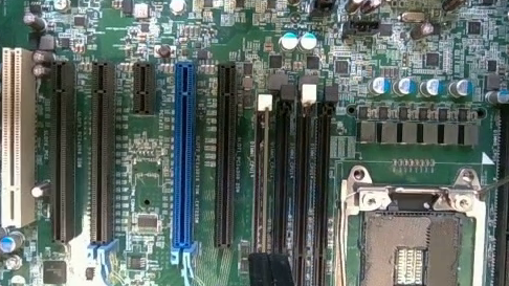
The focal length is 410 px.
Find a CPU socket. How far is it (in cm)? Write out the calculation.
Pixel: (411, 251)
Opposite edges: (361, 248), (486, 252)
Span in the image = √((486 - 361)² + (252 - 248)²) = 125 px
Real span ≈ 6.6 cm
Depth = focal length × real span / span in the image = 410 × 6.6 / 125 = 21.6 cm
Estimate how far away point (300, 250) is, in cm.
20.9
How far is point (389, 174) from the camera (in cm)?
21.0
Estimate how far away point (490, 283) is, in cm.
21.2
